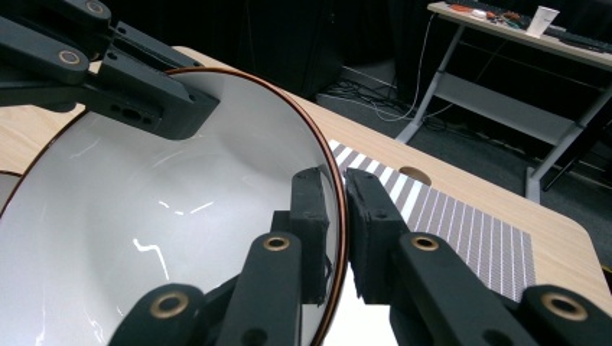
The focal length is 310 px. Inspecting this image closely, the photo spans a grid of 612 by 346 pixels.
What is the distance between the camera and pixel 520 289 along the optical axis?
335mm

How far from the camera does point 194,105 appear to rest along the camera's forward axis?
0.114 metres

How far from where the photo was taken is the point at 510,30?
1269 mm

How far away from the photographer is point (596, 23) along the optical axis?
1497mm

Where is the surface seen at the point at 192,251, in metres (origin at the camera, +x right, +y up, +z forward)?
(-0.048, -0.034, 0.133)

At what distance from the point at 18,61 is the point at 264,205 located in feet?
0.287

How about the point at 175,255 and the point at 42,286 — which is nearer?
the point at 42,286

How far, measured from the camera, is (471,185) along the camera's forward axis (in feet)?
1.578

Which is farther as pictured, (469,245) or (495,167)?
(495,167)

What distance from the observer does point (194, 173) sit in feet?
0.428

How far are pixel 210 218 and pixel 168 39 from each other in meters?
1.701

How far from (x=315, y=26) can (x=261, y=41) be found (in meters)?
0.291

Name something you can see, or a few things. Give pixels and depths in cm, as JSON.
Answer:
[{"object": "bowl", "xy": [181, 215], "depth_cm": 13.4}]

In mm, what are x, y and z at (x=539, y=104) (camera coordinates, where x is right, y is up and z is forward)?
(1305, 381, 1739)

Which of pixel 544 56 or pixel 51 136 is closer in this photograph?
pixel 51 136

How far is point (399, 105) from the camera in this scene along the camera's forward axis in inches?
89.96

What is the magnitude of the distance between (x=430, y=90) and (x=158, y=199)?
2.012 meters

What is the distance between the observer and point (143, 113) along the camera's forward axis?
0.108m
